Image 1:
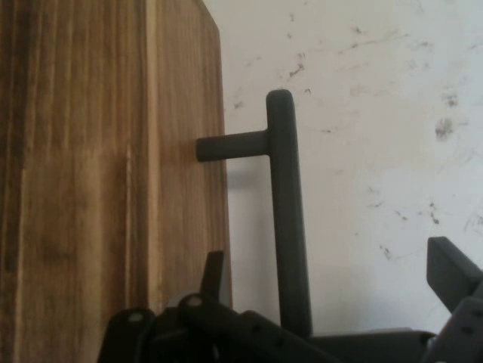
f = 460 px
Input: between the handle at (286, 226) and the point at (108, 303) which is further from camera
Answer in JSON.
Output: {"answer": "handle at (286, 226)"}
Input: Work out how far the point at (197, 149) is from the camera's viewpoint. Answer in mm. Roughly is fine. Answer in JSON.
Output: {"answer_mm": 250}
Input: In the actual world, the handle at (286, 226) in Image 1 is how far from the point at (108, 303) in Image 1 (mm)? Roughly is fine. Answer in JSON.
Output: {"answer_mm": 91}
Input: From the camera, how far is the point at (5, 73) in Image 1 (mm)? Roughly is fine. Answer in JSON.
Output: {"answer_mm": 205}
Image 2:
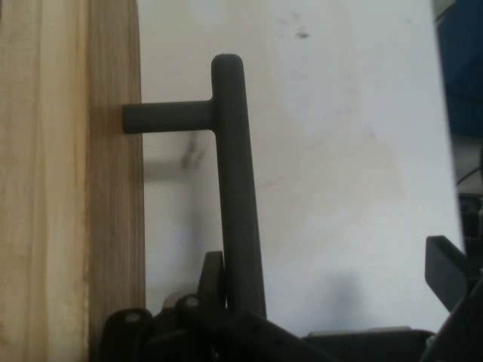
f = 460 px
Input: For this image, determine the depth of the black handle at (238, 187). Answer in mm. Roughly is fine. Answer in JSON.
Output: {"answer_mm": 168}
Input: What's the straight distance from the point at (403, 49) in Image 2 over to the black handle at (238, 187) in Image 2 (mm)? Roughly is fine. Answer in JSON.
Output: {"answer_mm": 189}
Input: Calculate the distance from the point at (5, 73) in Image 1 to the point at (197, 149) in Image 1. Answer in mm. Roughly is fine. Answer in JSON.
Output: {"answer_mm": 98}
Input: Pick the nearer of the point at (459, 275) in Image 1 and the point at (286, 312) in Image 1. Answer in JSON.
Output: {"answer": "point at (459, 275) in Image 1"}
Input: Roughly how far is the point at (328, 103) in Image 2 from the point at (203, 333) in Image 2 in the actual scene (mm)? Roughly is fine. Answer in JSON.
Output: {"answer_mm": 201}
